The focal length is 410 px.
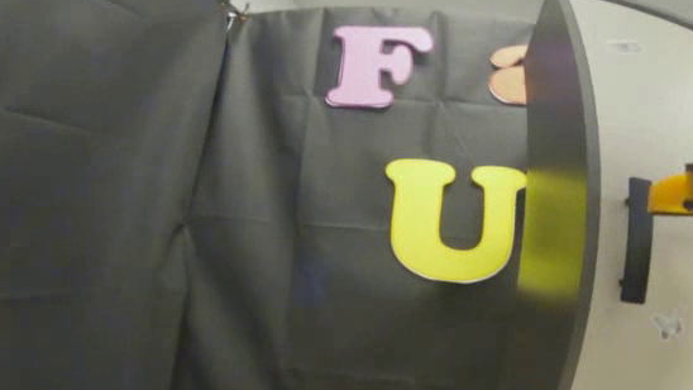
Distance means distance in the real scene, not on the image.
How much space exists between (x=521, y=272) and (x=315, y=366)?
2.063ft

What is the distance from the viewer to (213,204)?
1.131 meters

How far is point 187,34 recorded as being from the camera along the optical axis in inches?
45.38

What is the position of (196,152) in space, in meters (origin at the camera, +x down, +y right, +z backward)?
(-0.160, -0.442, -1.160)

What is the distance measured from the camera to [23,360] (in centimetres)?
58.1

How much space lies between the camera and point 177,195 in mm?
1073

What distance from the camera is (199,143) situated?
3.845ft

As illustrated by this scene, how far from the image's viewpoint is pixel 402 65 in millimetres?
1230

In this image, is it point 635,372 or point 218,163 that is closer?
point 635,372

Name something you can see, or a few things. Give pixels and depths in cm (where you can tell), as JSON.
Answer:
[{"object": "cabinet", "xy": [673, 377]}, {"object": "dark glossy side wall", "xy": [554, 238], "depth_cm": 57.9}, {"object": "handle", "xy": [636, 238], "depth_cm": 40.2}]

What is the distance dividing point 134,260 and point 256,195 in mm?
395

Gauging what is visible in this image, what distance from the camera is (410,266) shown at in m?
1.047

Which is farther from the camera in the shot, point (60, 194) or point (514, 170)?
point (514, 170)

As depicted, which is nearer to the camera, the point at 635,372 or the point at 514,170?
the point at 635,372

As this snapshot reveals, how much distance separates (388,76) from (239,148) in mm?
527

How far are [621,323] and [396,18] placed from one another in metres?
1.258

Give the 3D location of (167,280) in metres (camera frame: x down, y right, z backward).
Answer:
(0.247, -0.484, -0.994)

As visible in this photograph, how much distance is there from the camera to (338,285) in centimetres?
106.7
